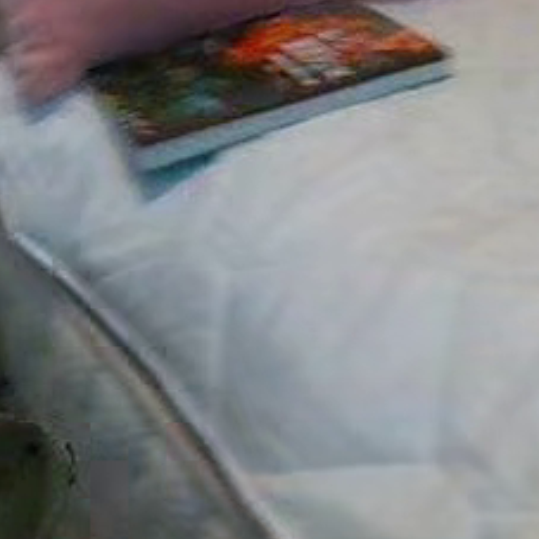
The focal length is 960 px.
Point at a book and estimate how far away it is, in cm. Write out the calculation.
Location: (219, 89)
Edge pixels: (117, 121), (417, 31)
Size in the image = √((417 - 117)² + (121 - 31)²) = 313 px
Physical size ≈ 19.8 cm
Distance = focal length × physical size / size in the image = 960 × 19.8 / 313 = 60.7 cm
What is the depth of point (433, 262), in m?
0.435
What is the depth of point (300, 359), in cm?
42.7
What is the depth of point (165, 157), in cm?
54.8
